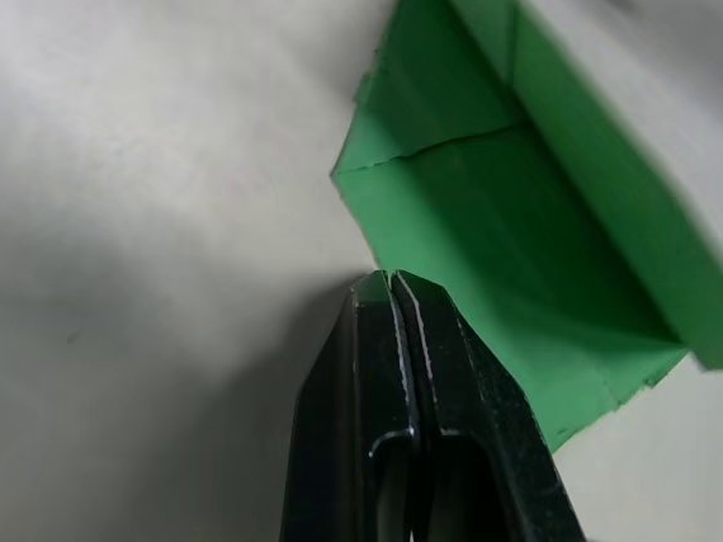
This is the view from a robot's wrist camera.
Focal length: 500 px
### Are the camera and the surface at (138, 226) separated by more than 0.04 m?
Yes.

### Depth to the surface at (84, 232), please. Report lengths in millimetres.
82

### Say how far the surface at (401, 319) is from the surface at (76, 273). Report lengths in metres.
0.053

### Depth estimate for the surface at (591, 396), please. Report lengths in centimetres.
11.6

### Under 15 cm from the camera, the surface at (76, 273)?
Yes.

